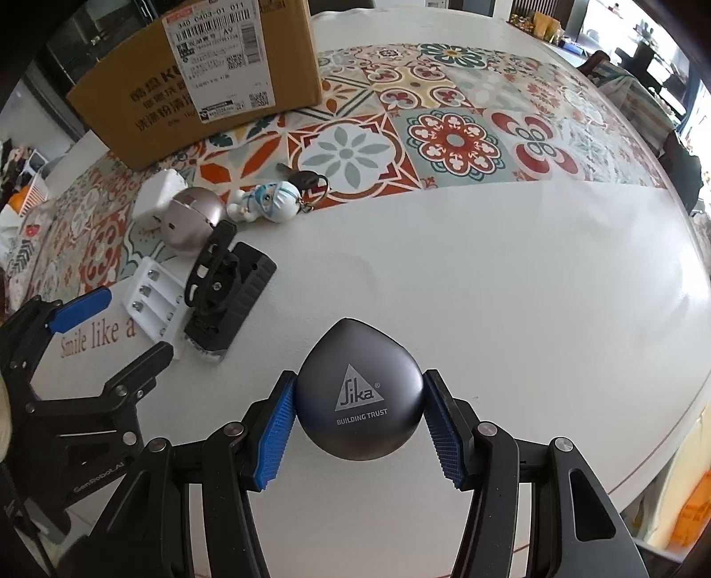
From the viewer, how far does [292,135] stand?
19.8 cm

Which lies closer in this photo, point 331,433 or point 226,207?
point 331,433

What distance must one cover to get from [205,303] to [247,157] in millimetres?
144

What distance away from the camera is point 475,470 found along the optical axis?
0.203ft

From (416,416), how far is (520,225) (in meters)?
0.150

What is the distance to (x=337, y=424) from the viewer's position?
9.5cm

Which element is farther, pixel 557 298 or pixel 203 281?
pixel 557 298

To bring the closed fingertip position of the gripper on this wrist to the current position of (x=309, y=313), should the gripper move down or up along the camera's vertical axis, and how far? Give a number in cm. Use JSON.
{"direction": "up", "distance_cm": 3.2}

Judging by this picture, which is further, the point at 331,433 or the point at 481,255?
the point at 481,255

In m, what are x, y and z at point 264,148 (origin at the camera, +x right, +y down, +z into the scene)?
(-0.081, -0.135, 0.197)

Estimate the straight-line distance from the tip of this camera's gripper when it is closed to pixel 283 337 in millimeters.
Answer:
56

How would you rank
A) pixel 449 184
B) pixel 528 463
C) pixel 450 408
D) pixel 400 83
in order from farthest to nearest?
pixel 400 83 → pixel 449 184 → pixel 450 408 → pixel 528 463

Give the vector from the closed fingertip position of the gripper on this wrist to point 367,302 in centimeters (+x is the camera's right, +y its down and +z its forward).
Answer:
(0.3, -3.9, 2.8)

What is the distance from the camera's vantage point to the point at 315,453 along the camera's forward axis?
137mm

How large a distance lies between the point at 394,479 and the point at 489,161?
23.3 cm

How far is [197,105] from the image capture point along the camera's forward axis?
0.531 feet

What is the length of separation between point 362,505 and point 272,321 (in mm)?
122

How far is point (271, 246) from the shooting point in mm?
171

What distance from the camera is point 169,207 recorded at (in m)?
0.155

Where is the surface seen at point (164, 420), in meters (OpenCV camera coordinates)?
(-0.138, 0.081, 0.145)

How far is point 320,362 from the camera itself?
10.6 centimetres

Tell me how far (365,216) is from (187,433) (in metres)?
0.189

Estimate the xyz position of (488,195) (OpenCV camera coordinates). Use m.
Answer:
(0.093, -0.079, 0.170)

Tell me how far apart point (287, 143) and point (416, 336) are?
0.606 ft

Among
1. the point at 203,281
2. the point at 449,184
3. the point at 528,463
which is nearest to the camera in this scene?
the point at 528,463

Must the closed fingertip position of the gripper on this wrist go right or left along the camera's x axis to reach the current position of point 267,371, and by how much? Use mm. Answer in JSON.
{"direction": "left", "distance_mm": 55}

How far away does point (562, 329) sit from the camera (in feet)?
0.472
